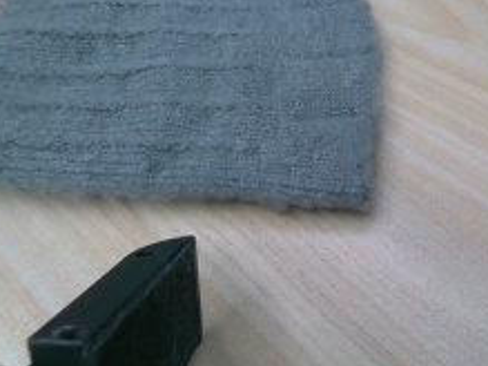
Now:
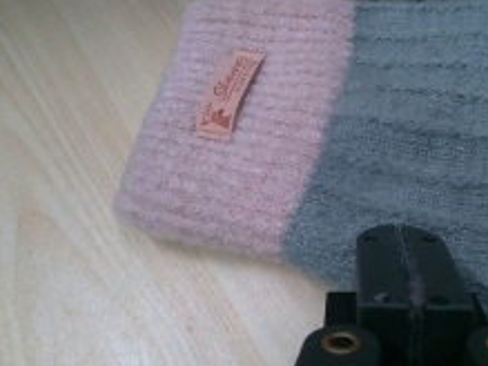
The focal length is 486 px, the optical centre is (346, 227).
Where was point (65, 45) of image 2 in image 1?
out of view
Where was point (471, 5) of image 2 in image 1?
out of view
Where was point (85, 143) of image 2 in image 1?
out of view
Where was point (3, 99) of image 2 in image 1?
out of view
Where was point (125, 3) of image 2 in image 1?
out of view
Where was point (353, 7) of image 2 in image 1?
out of view
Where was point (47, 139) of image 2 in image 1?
out of view
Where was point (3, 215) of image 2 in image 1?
out of view
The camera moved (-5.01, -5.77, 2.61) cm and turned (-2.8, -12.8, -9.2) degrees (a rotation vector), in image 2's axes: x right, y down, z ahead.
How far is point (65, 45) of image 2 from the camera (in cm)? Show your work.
Match in image 1: out of view, so can't triangulate
Depth by eye ≈ 17.2 cm
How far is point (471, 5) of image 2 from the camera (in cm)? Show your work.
Match in image 1: out of view, so can't triangulate
Depth by eye ≈ 14.4 cm
